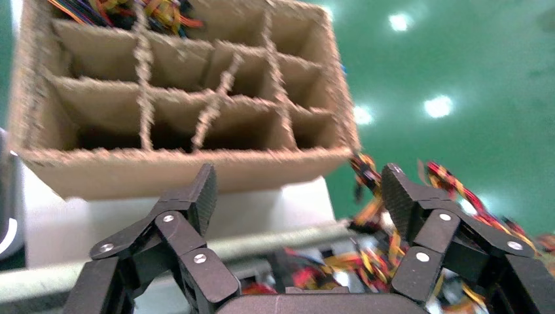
Estimate how far from the lens pixel column 99, row 297 is. In inches, please. 2.9 inches.
Is pixel column 89, row 282 nearer to the point the photo was taken from than pixel column 62, row 17? Write 1 for yes and 0 for no. 1
So how far away from us is pixel column 65, row 50 in this picture? In inches, please. 13.6 inches.
How far does the camera sit from pixel column 243, row 156? In inches, please. 13.2 inches.
What is the distance between the camera and pixel column 87, row 283? In inches, please. 3.1 inches.
Taking 2 inches as the threshold, is pixel column 122, row 250 beyond it from the camera? Write 1 for yes and 0 for no. 1
